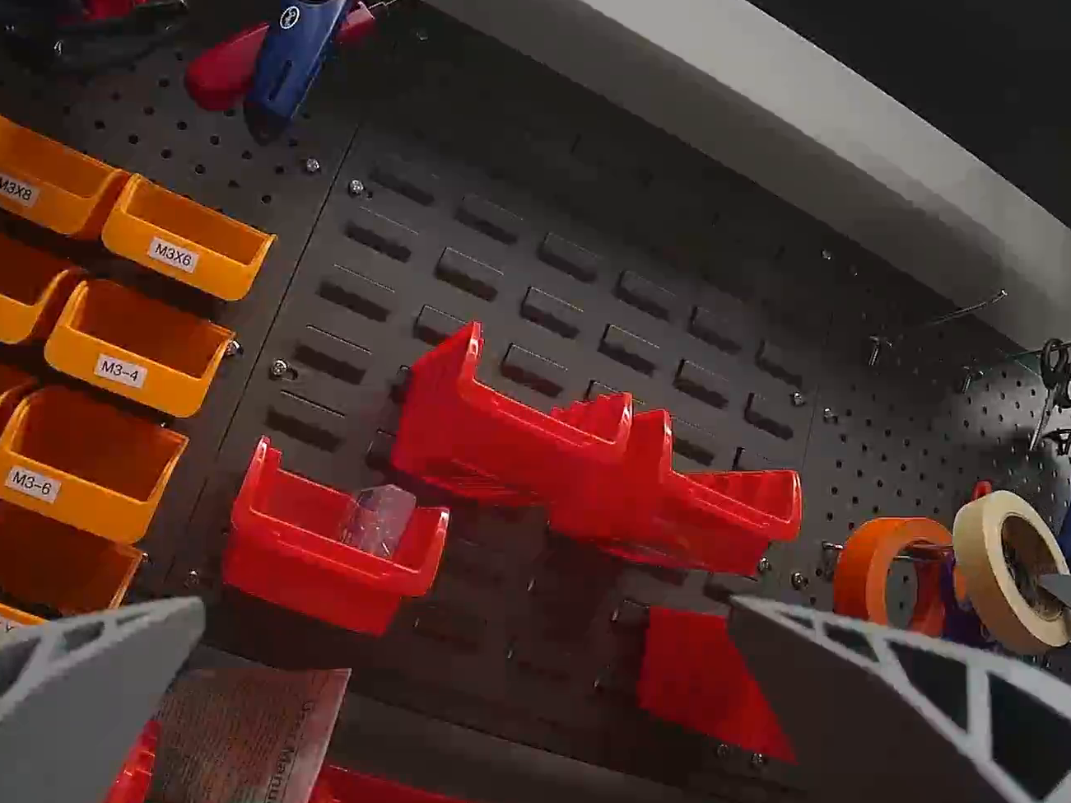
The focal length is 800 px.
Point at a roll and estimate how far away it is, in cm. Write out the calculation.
Location: (1003, 541)
Edges: (981, 498), (1045, 651)
Apparent span = √((1045 - 981)² + (651 - 498)²) = 166 px
Actual span ≈ 11.1 cm
Distance = focal length × actual span / apparent span = 800 × 11.1 / 166 = 53.5 cm
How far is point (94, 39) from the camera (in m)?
0.415
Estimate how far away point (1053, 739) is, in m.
0.068
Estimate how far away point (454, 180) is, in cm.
62.3
